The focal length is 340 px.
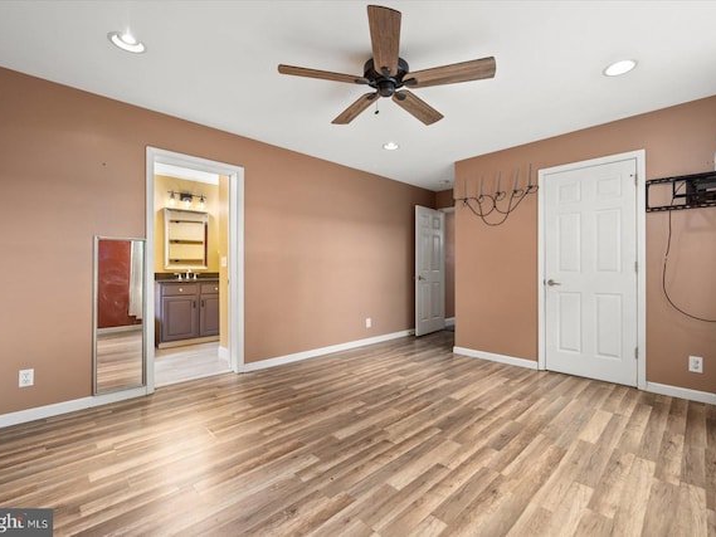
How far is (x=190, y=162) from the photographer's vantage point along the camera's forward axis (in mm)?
3440

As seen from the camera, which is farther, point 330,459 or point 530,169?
point 530,169

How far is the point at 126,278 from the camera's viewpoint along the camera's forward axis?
313cm

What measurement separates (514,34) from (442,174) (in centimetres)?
310

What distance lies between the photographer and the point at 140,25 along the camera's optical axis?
2.07 meters

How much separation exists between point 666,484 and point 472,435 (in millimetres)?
1019

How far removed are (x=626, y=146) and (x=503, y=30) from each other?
80.9 inches

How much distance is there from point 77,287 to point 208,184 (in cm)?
363

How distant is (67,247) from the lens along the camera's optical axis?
2784 mm

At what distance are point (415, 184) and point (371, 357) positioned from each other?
124 inches

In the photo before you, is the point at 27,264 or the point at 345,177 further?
the point at 345,177

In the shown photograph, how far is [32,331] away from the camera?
263 cm

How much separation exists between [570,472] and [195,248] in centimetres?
579

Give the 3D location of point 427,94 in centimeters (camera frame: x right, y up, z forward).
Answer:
(58, 144, 278)

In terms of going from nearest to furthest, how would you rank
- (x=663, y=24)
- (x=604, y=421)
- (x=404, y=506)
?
1. (x=404, y=506)
2. (x=663, y=24)
3. (x=604, y=421)

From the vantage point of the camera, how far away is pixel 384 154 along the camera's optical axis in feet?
14.1

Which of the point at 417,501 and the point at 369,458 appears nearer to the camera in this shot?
the point at 417,501

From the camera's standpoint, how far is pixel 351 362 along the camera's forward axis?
4.11m

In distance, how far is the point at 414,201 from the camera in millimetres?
5949

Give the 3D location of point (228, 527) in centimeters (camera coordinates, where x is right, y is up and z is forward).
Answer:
(-57, -116, 152)

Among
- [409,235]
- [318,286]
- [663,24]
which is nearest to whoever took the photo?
[663,24]

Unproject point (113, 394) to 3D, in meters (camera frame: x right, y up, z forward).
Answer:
(-2.10, -1.09, 2.98)

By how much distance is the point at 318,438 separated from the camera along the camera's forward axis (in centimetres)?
230
